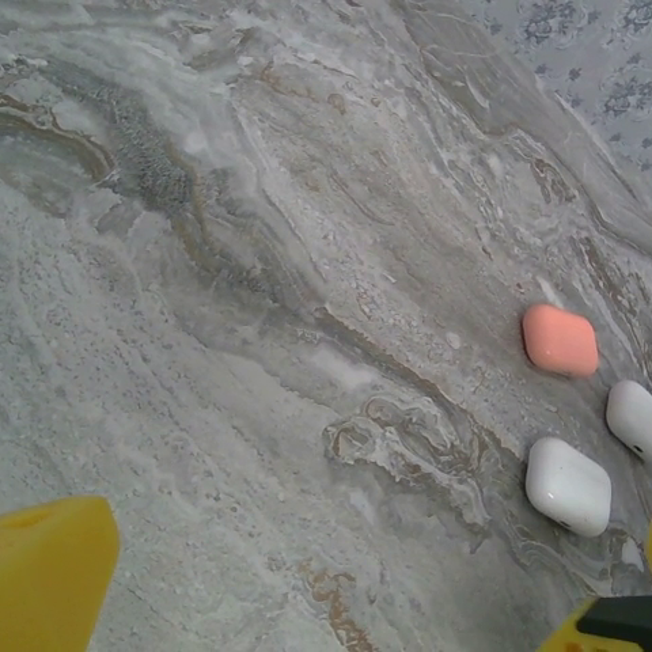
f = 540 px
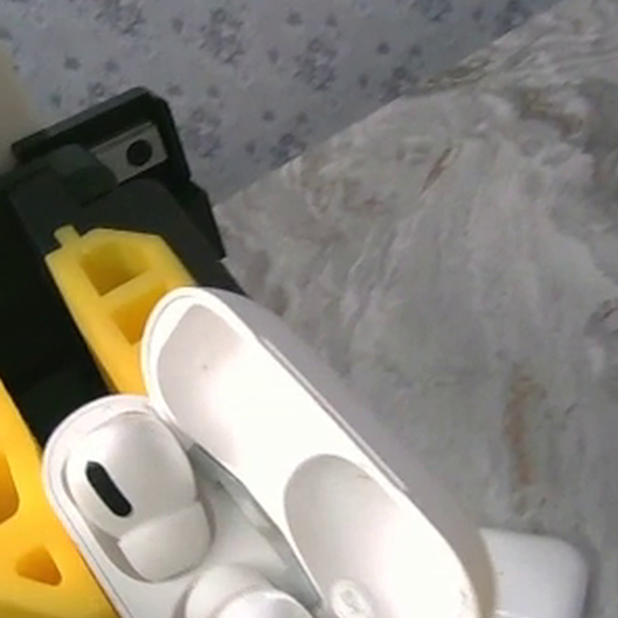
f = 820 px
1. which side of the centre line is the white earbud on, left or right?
left
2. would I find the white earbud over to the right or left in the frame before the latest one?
right
